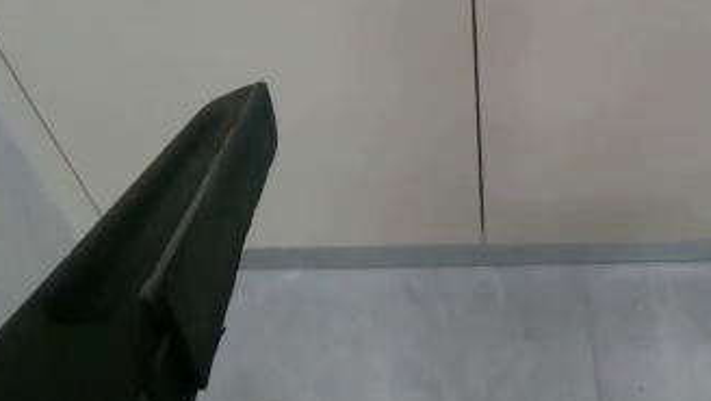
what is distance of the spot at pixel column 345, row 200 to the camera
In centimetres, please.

Approx. 73.6 centimetres.

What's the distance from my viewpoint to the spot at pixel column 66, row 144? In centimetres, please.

Approx. 72.2 centimetres.

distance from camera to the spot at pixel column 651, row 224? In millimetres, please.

Approx. 711 millimetres.

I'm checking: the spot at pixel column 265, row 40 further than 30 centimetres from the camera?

Yes.

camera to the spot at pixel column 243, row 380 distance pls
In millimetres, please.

Approx. 823 millimetres.

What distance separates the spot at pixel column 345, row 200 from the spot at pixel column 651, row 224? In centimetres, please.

Approx. 32.1 centimetres.

